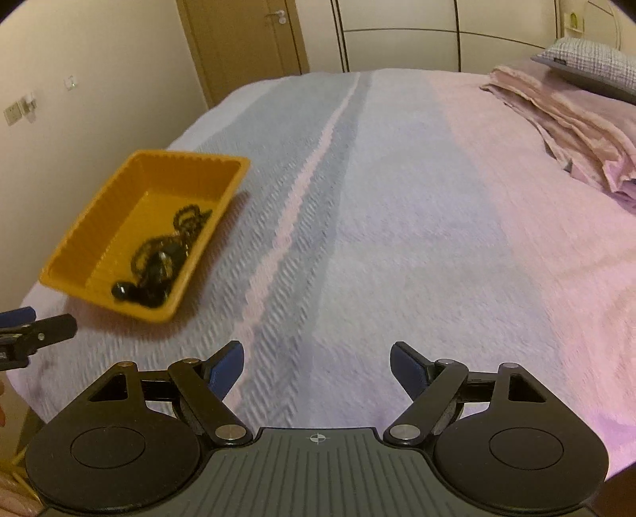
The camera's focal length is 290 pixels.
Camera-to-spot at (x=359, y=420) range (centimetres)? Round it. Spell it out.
Nineteen centimetres.
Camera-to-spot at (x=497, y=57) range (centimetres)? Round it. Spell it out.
One hundred forty-eight centimetres.
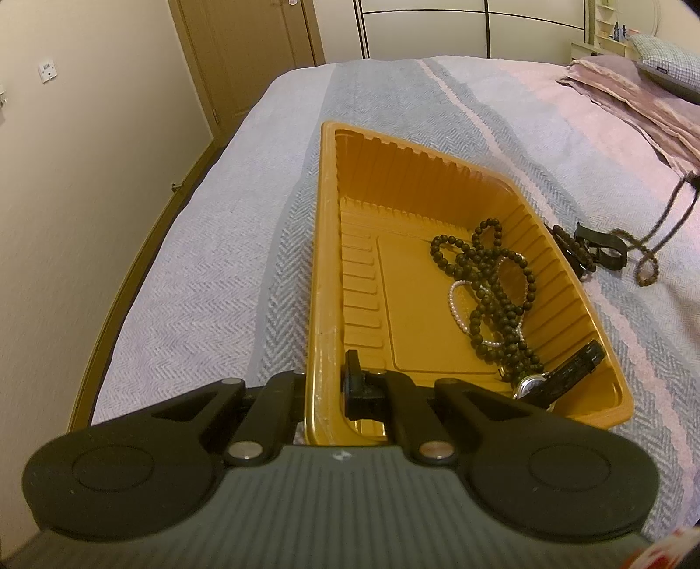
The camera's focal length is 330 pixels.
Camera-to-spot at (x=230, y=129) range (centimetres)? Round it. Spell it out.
Two hundred fourteen centimetres.
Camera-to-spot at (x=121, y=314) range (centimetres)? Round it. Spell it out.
One hundred twenty-two centimetres.
